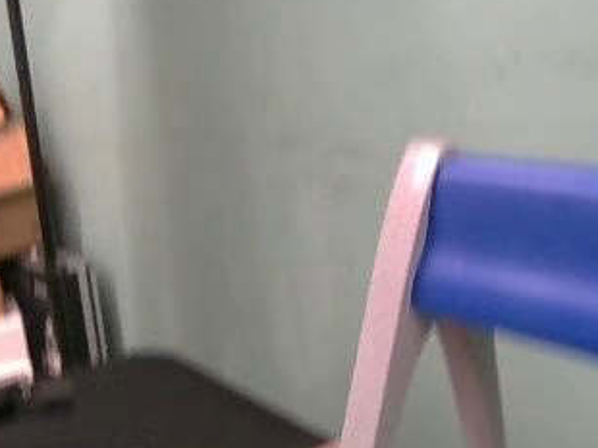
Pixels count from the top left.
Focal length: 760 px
From the viewpoint, the surface at (357, 300) is farther than the surface at (373, 342) by approximately 0.673 m.
Along the camera's viewing axis, the surface at (529, 317) is 0.294 m out.
distance from the surface at (294, 286) to the surface at (529, 317) is roughly 0.846 m
The camera is separated from the surface at (384, 348) by 0.339 m.
